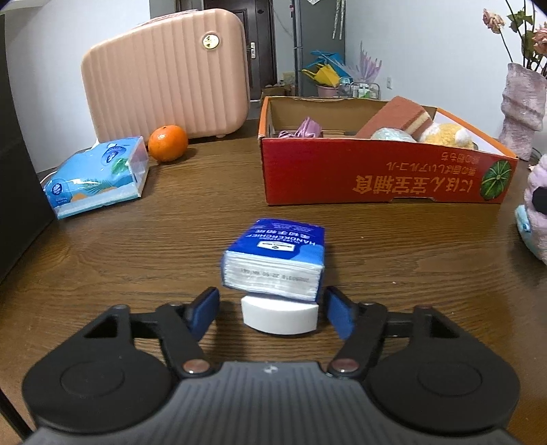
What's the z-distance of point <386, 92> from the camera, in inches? ~61.2 inches
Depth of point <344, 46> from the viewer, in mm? ~2239 millimeters
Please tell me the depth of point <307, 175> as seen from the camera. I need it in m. ~0.228 meters
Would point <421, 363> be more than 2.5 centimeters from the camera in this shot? Yep
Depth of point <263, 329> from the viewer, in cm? ~14.0 centimeters
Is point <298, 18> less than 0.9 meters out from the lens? Nope
